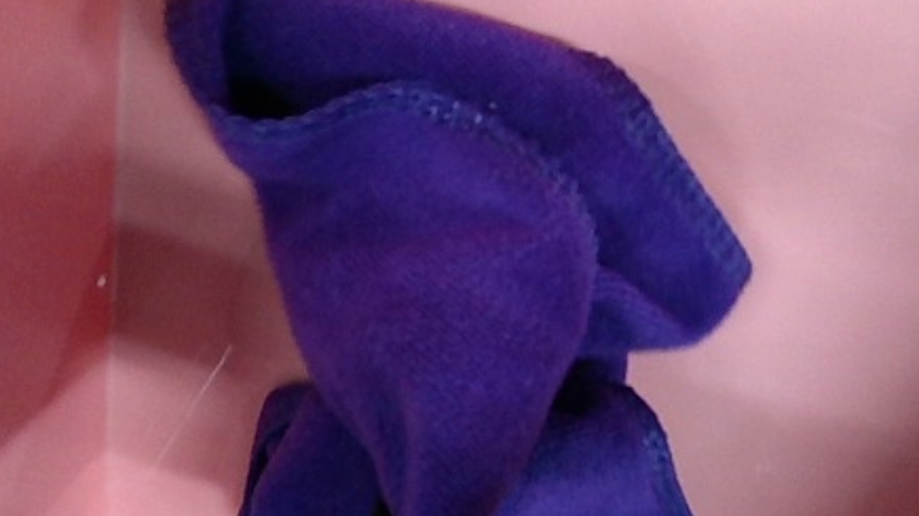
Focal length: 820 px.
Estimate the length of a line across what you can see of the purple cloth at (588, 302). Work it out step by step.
Physical span ~ 8.8 cm
Endpoints: (298, 344), (746, 280)
Apparent span = sqrt((746 - 298)**2 + (344 - 280)**2) = 453 px
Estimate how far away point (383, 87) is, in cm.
13.9
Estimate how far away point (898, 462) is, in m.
0.197
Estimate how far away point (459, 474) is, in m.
0.116
